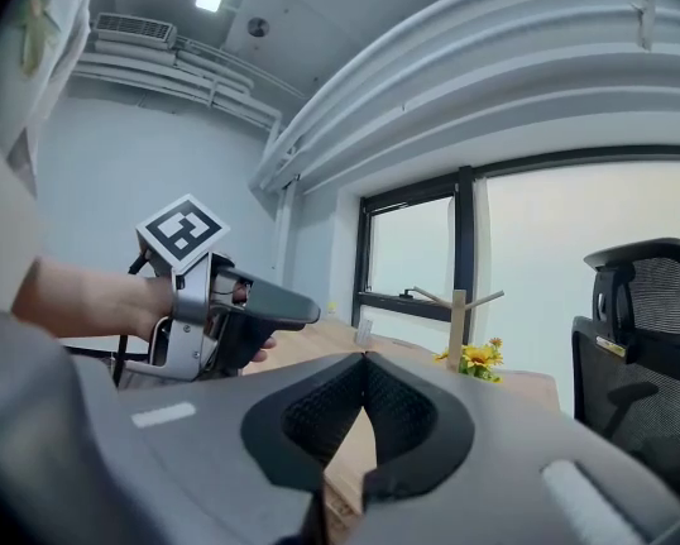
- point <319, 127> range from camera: 1287 mm
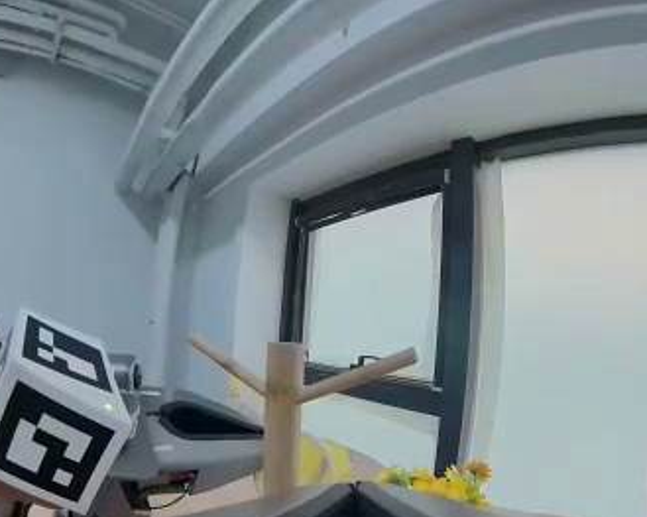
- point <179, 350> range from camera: 1708 mm
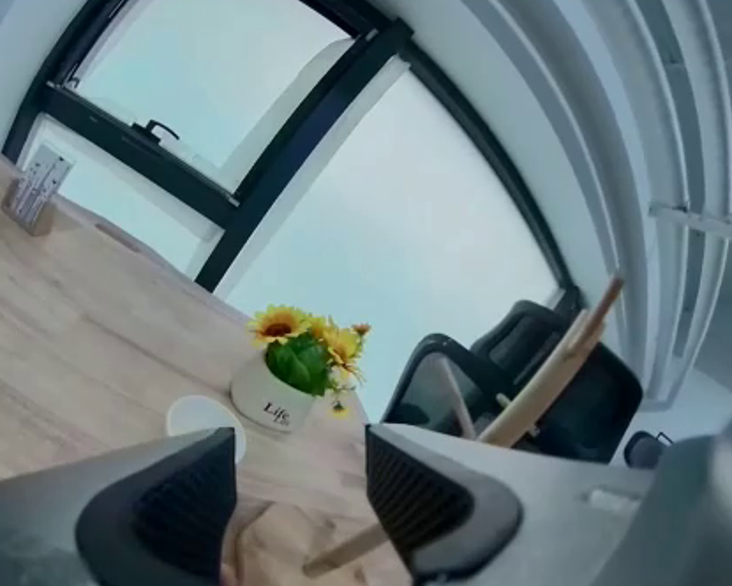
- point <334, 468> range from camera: 368 mm
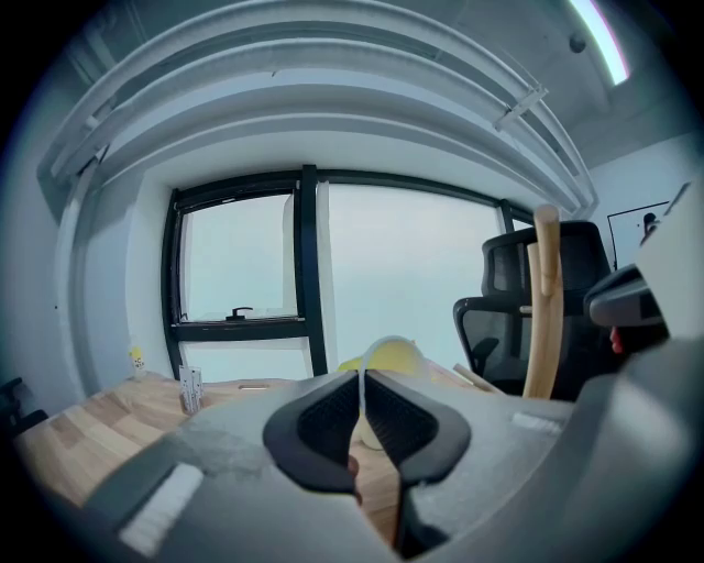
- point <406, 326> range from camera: 973 mm
